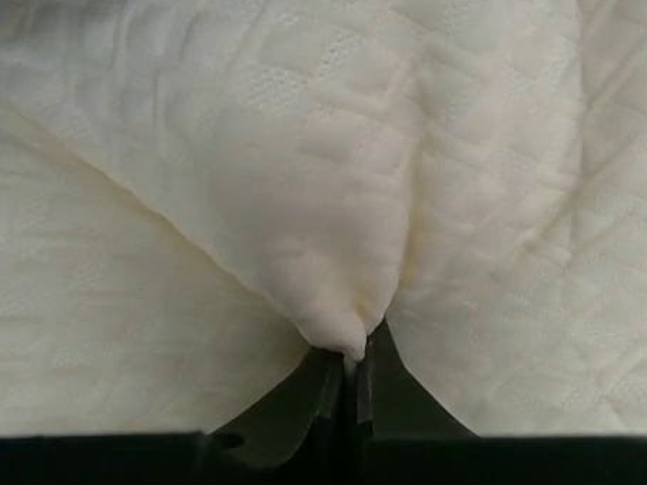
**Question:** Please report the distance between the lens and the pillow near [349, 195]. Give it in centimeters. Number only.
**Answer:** 11.7

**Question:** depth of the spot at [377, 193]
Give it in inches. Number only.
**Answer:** 4.6

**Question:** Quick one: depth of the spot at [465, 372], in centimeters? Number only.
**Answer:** 13.1

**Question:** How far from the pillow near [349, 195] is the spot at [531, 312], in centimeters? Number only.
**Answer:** 5.1

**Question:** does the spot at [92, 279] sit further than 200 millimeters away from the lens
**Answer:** No

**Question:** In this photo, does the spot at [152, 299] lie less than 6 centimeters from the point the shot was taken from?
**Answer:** No

